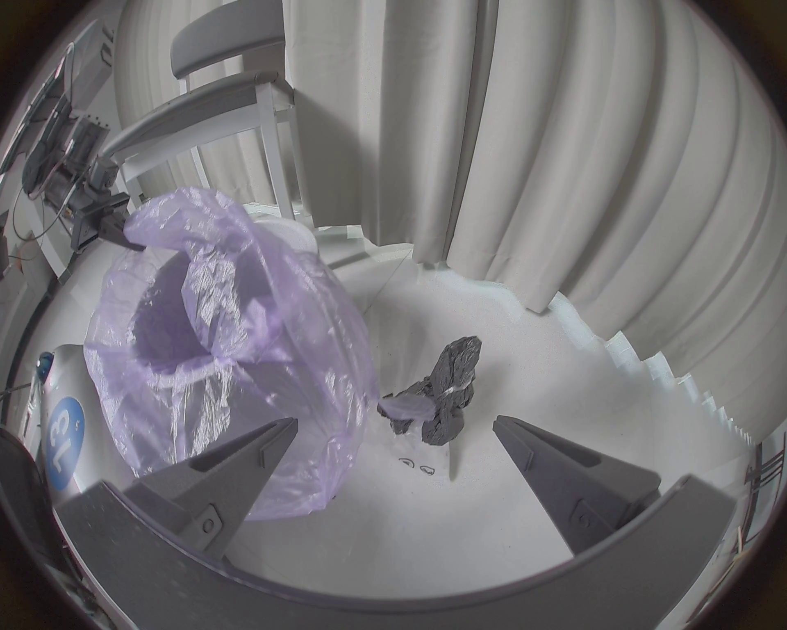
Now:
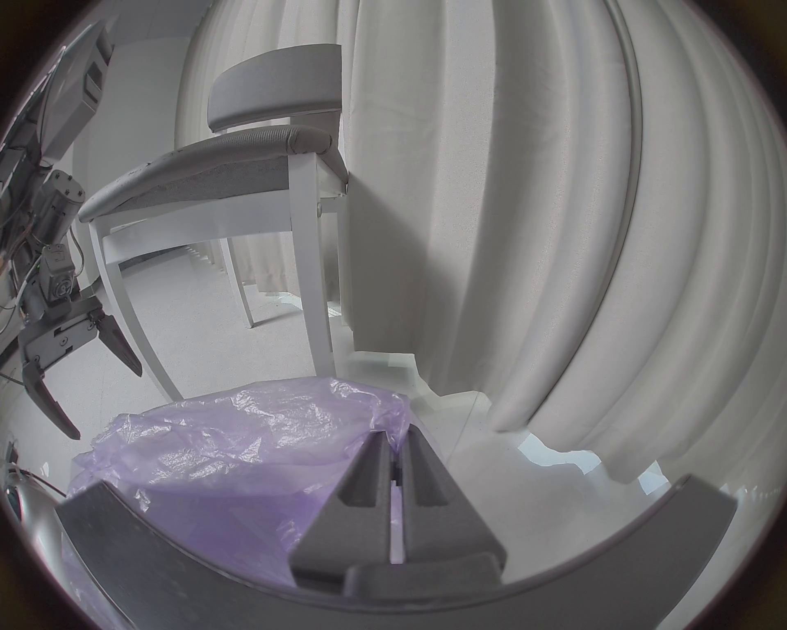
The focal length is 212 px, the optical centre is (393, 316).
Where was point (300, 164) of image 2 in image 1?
[262, 89]
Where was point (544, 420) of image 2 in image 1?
[454, 252]
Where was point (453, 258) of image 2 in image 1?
[371, 136]
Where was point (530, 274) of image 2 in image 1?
[424, 139]
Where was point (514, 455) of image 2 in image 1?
[437, 284]
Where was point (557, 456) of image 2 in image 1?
[474, 288]
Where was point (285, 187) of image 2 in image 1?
[254, 103]
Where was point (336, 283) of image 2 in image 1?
[295, 181]
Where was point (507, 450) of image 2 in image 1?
[431, 281]
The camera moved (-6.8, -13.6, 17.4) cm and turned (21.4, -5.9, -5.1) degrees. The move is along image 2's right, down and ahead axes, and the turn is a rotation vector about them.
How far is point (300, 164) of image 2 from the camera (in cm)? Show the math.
In image 1: (262, 89)
Lens distortion: too large to triangulate
Depth by eye ≈ 14.7 cm
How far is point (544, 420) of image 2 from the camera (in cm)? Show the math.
In image 1: (454, 252)
Lens distortion: too large to triangulate
Depth by eye ≈ 29.9 cm
